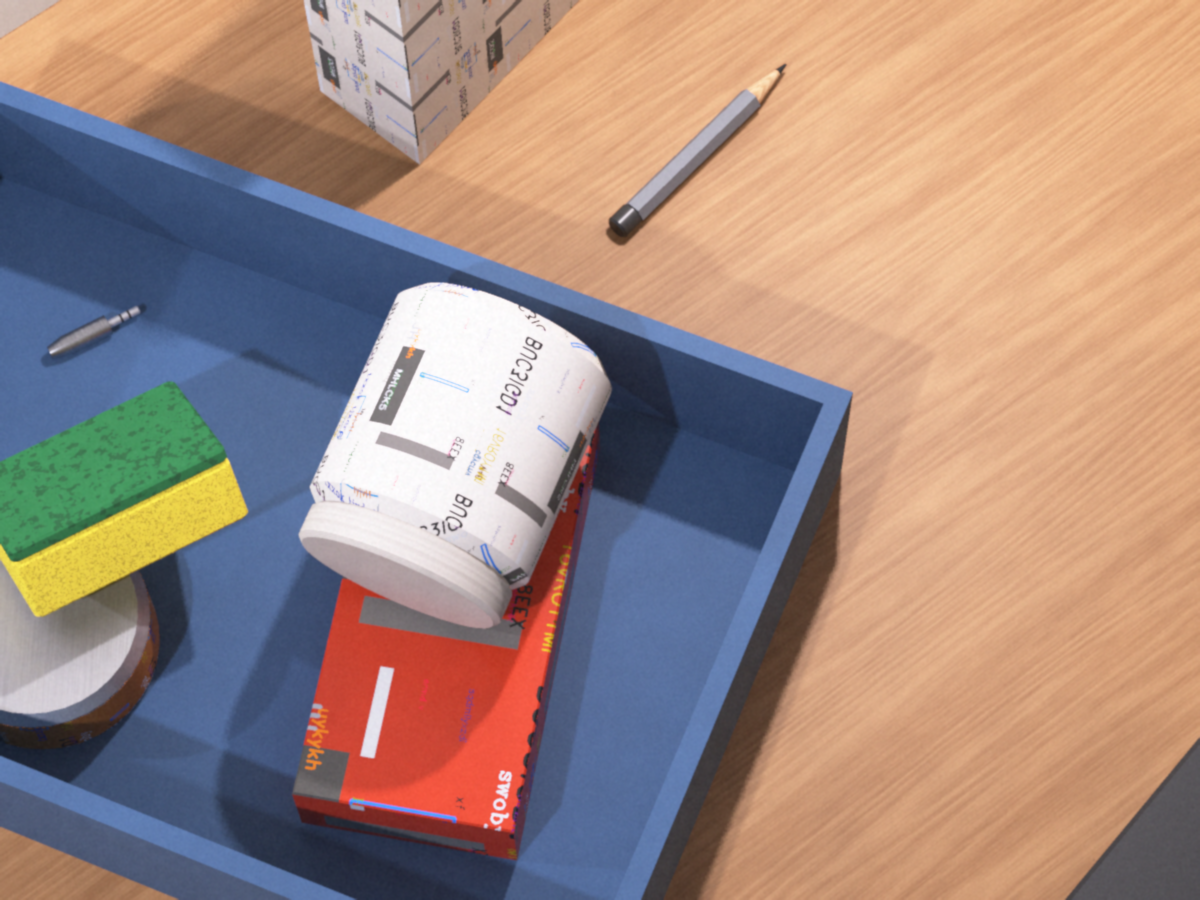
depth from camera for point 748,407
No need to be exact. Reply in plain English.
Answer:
From the look of it, point 748,407 is 1.2 m from the camera.
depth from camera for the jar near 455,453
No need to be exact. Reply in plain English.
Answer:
From the look of it, the jar near 455,453 is 1.1 m from the camera.
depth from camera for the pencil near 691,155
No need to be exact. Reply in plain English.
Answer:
From the look of it, the pencil near 691,155 is 1.3 m from the camera.
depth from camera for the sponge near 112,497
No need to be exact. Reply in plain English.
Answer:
From the look of it, the sponge near 112,497 is 1.2 m from the camera.
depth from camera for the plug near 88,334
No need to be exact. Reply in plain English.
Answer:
From the look of it, the plug near 88,334 is 1.3 m from the camera.
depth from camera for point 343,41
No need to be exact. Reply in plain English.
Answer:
From the look of it, point 343,41 is 1.3 m from the camera.
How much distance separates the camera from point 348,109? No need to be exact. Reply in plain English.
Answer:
The picture puts point 348,109 at a depth of 1.3 m.
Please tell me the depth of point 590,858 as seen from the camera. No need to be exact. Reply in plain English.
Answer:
Along the camera's viewing axis, point 590,858 is 1.2 m out.
